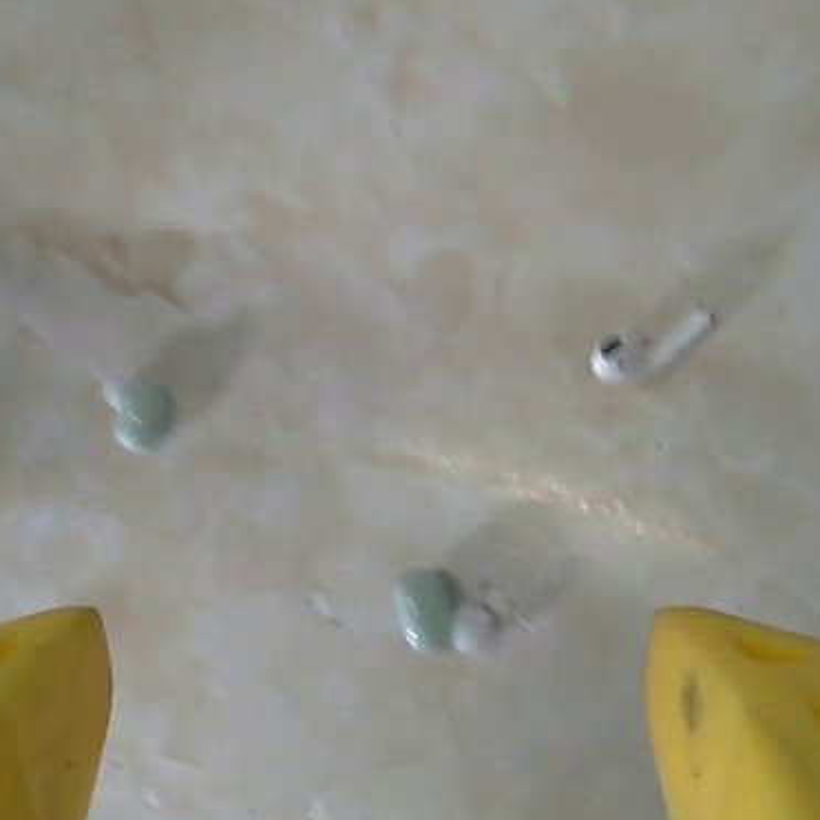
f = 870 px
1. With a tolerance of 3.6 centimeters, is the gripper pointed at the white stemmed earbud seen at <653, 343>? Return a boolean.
false
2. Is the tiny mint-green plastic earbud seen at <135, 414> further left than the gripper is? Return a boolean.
true
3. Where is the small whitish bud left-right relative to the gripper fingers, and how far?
right 2.8 centimeters
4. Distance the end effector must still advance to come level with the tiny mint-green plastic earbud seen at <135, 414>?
~16.7 centimeters
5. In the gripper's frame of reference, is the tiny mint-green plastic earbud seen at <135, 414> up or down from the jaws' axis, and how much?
down 7.4 centimeters
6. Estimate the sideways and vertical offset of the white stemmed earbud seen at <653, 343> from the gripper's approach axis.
right 7.4 centimeters / down 3.2 centimeters
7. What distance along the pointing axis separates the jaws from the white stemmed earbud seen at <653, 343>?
~13.4 centimeters
